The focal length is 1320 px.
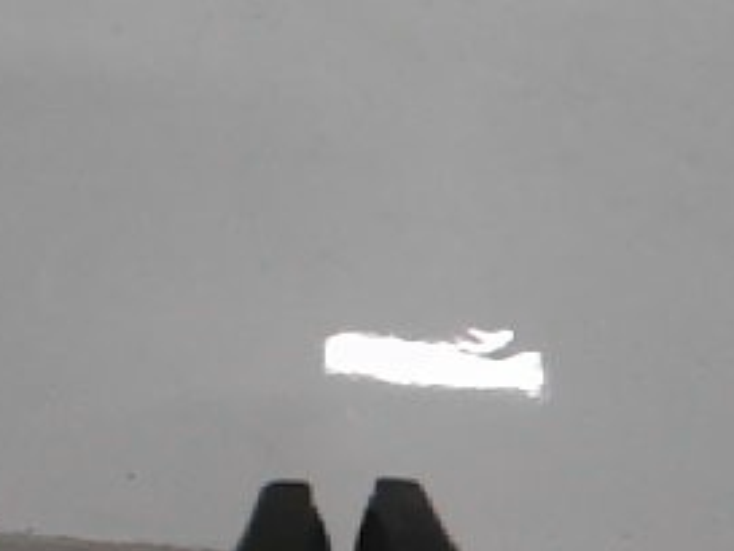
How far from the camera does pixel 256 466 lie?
16.5cm

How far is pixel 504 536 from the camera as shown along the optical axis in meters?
0.165

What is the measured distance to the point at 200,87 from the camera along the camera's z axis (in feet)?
0.573

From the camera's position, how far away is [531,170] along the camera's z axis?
17.9 cm
